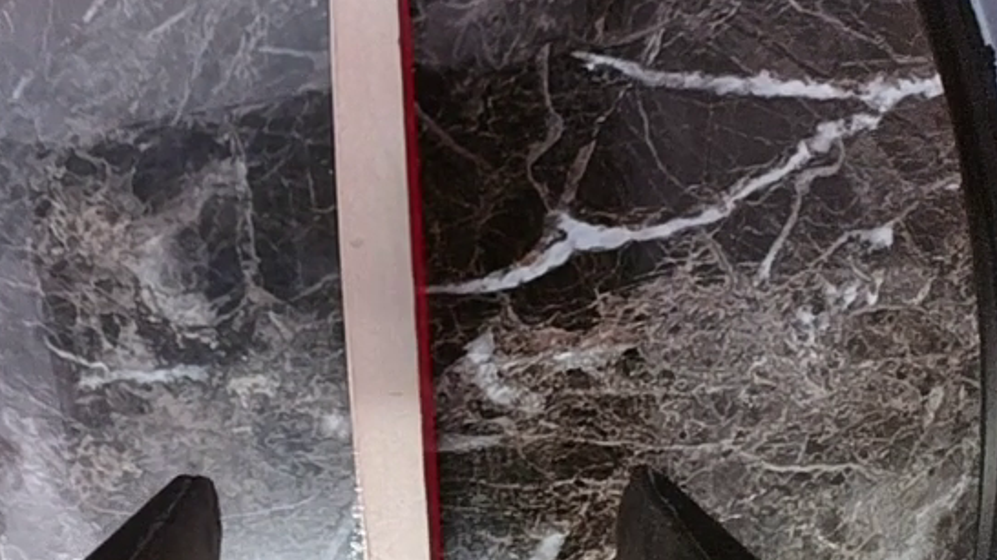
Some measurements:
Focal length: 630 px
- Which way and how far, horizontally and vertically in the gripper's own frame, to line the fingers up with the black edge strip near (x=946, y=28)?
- right: 16.7 cm; up: 7.3 cm
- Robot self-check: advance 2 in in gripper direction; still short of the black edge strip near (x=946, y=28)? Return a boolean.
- true
